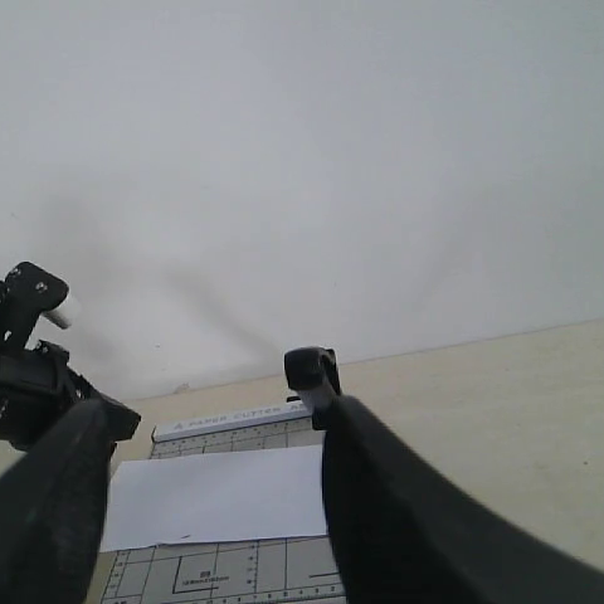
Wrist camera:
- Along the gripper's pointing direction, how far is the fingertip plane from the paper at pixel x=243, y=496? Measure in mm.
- Estimated 307 millimeters.
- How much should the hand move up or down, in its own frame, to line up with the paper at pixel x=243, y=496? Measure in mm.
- It's 271 millimeters down in the gripper's frame.
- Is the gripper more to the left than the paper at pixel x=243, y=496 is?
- Yep.
